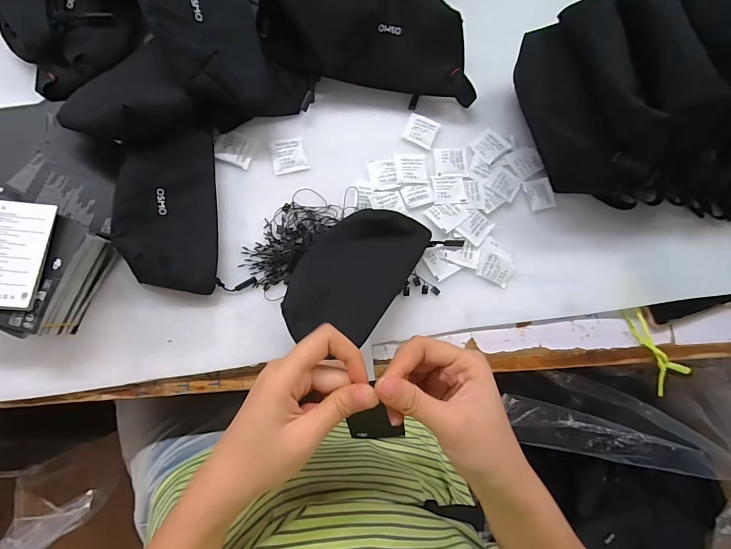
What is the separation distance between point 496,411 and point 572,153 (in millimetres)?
301

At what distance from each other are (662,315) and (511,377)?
0.321 metres

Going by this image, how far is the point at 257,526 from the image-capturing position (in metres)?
0.284

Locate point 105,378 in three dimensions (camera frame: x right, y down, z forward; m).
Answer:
(-0.264, 0.106, 0.362)

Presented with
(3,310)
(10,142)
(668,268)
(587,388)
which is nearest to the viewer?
(3,310)

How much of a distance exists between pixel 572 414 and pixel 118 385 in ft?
2.065

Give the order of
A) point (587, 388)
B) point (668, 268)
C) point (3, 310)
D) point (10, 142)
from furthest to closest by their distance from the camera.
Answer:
point (587, 388) → point (668, 268) → point (10, 142) → point (3, 310)

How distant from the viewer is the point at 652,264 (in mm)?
443

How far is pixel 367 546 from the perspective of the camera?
270 millimetres

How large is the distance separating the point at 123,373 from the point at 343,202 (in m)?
0.295

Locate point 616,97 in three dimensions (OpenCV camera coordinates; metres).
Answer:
(0.251, -0.177, 0.355)

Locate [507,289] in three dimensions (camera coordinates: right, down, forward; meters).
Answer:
(0.170, 0.018, 0.425)

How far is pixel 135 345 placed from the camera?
1.206 ft

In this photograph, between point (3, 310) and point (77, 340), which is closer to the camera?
point (3, 310)

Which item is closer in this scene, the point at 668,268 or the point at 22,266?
the point at 22,266

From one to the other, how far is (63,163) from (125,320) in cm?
17.0

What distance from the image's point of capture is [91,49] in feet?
1.223

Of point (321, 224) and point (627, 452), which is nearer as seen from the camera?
point (321, 224)

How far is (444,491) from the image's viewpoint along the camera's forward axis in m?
0.362

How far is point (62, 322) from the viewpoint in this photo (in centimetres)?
34.3

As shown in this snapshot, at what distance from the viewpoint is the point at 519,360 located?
42.1 cm

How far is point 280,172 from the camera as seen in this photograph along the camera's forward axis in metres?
0.418

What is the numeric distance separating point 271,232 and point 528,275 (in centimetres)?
30.7
